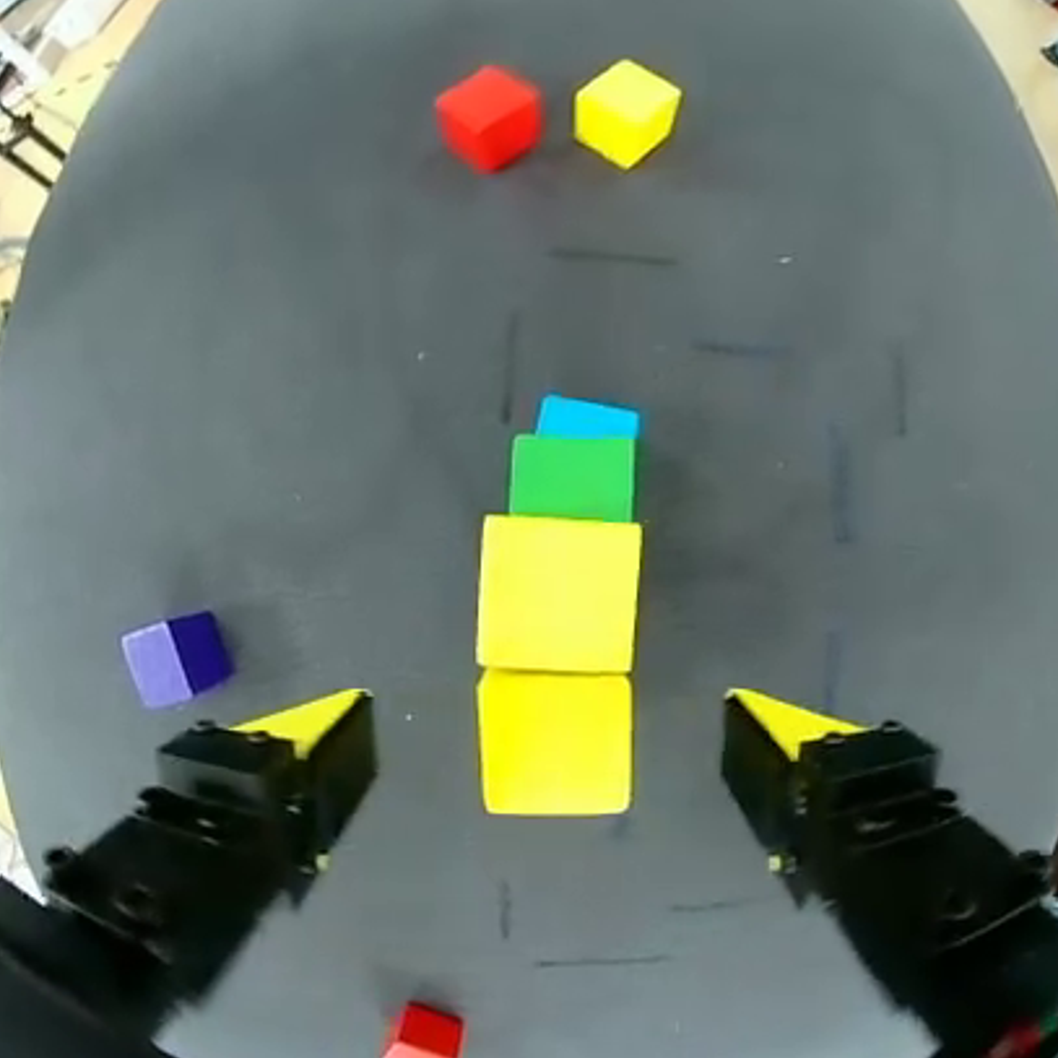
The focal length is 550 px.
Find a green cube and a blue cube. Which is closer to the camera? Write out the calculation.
Green cube: pixel (575, 479), depth ≈ 13.4 cm
Blue cube: pixel (591, 419), depth ≈ 16.3 cm
Depths: 13.4 < 16.3
Closer: green cube
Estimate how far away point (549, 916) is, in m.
0.18
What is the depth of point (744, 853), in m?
0.19
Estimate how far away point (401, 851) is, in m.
0.18
